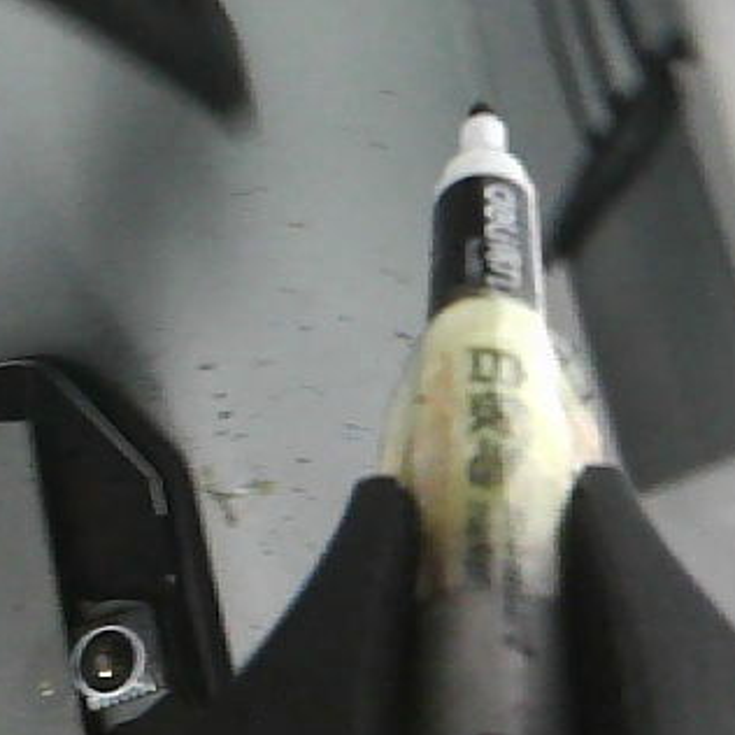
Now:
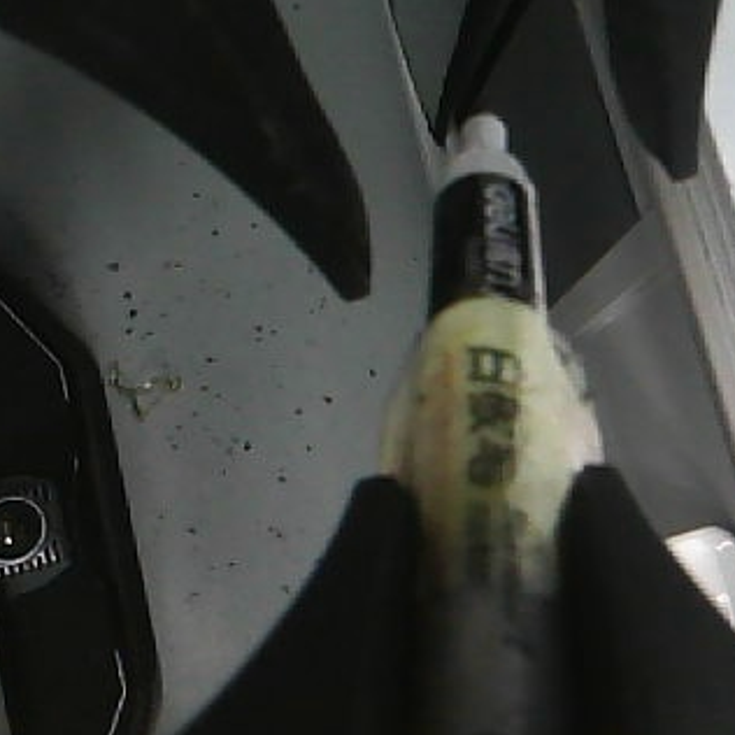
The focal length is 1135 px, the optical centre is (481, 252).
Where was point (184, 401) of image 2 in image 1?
[277, 504]
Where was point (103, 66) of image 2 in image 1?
moved
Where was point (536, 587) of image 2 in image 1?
moved
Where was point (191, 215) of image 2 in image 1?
[281, 310]
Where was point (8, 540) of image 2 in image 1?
[106, 673]
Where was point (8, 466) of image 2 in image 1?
[103, 593]
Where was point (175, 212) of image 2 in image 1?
[265, 308]
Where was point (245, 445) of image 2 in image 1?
hidden
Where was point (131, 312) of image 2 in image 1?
[223, 414]
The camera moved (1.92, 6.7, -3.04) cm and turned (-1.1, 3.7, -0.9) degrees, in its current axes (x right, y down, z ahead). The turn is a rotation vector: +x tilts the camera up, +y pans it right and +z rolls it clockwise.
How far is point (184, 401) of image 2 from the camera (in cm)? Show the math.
Same point in image 1: (277, 504)
Lens distortion: small
With the camera's turn undone = (277, 504) rotated by (1.1, -3.7, 0.9) degrees = (198, 481)
Parallax in y = 481 - 401 = 80 px
Pixels from centre = 481 - 252 = 229 px
Depth = (focal length * move down - pixels from centre * move ahead) / parallax = (1135 * 6.7 - 229 * (-3.04)) / 80 = (7604.5 - (-696.16)) / 80 = 8300.66 / 80 = 103.8 cm
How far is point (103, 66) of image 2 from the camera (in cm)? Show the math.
Same point in image 1: it moved, so can't triangulate
Estimated depth: about 12.0 cm
